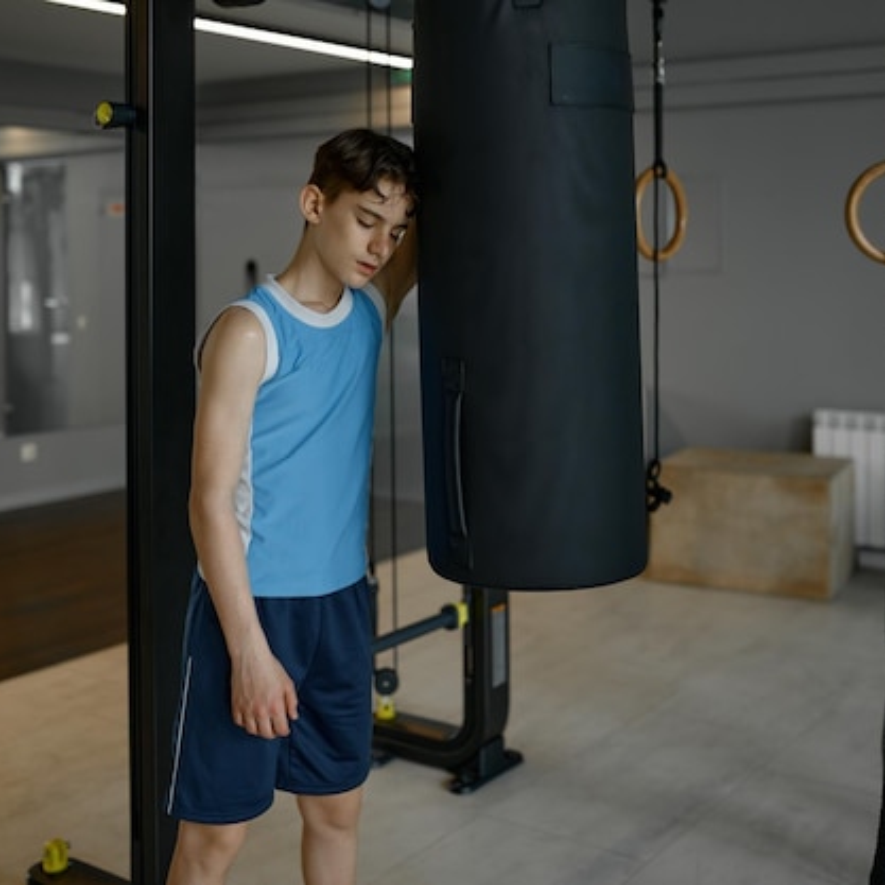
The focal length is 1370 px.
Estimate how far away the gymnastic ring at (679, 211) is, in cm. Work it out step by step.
Edge pixels: (659, 166), (662, 262)
Actual size ≈ 25.4 cm
Apparent size = √((662 − 659)² + (262 − 166)²) = 96 px
Distance from the camera = focal length × actual size ÷ apparent size = 1370 × 25.4 ÷ 96 = 362.5 cm
